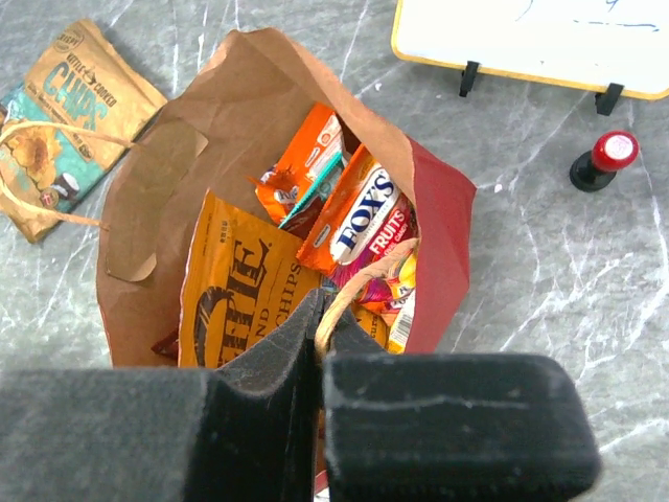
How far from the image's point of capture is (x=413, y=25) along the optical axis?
466mm

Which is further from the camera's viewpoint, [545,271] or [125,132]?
[125,132]

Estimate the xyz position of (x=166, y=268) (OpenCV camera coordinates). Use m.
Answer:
(-0.143, 0.016, 0.334)

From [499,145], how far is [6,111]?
0.698m

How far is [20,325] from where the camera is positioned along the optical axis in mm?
571

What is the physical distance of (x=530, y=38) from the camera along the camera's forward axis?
432 millimetres

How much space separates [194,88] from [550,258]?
1.252 ft

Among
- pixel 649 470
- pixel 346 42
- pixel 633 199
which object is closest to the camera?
pixel 649 470

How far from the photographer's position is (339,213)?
0.357 m

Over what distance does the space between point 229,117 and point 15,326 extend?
482 mm

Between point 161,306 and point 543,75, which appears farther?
point 543,75

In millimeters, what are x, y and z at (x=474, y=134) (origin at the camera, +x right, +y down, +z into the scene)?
(153, -132, 477)

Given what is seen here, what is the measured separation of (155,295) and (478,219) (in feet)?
1.104

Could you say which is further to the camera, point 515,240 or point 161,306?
point 515,240

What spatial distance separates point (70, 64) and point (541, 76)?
61.9 centimetres

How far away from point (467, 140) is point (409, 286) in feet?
0.671

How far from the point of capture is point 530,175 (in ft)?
1.493

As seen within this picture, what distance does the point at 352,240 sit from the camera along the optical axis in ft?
1.172

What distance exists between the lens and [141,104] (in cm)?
55.8

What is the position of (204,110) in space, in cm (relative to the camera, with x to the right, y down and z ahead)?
(-11.2, -11.2, 33.3)

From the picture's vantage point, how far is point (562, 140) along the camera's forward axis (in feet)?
1.488

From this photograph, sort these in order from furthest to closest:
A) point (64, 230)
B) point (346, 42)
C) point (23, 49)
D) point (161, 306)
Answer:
point (23, 49)
point (64, 230)
point (346, 42)
point (161, 306)

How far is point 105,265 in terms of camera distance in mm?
297
